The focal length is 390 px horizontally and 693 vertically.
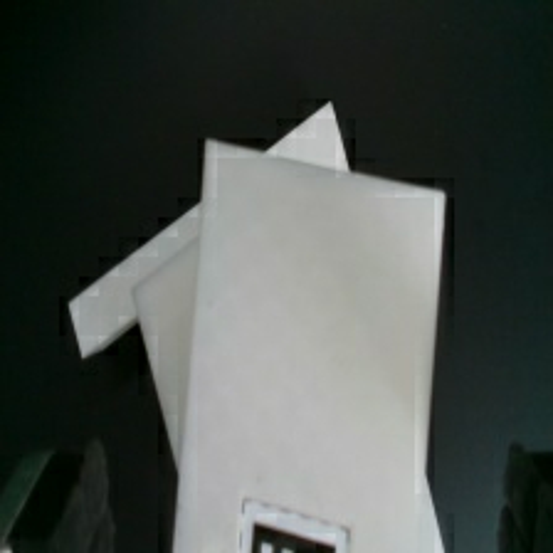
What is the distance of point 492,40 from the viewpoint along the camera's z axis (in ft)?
0.891

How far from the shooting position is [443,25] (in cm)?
27.0

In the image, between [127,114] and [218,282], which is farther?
[127,114]

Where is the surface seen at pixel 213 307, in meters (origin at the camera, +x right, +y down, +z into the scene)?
(-0.015, 0.004, 0.088)

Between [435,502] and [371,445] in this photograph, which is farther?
[435,502]

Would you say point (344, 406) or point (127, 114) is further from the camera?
point (127, 114)

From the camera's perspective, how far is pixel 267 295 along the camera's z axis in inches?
3.47

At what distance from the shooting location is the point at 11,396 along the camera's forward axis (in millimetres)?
256

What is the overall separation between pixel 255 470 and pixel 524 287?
25.1 centimetres

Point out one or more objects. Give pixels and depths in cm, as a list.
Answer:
- panel [309,322]: 8.8 cm

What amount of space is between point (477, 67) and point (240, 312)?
248mm

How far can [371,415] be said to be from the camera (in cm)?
8.9

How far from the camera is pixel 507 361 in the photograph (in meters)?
0.267

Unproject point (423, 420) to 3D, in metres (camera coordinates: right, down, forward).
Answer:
(0.033, 0.019, 0.090)

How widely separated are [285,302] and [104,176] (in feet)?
0.695

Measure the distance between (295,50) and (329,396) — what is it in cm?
20.4

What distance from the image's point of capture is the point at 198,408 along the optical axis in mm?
88

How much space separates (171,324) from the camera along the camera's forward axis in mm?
128
